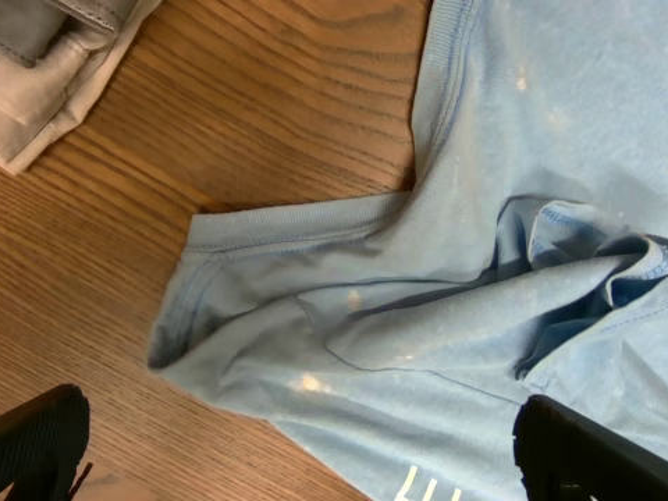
viewer distance to the point at (131, 117) (mm) ... 209
depth of the point at (526, 382) (mm) ... 237
the point at (621, 61) camera distance (mm) ... 221
camera-to-point at (251, 57) distance (mm) ... 208
dist the point at (621, 61) to the point at (397, 25) (mm) ... 108
direct distance the point at (258, 265)–the point at (251, 57) (mm) ... 98
dist the point at (284, 288) to the point at (526, 382) (mm) ... 133
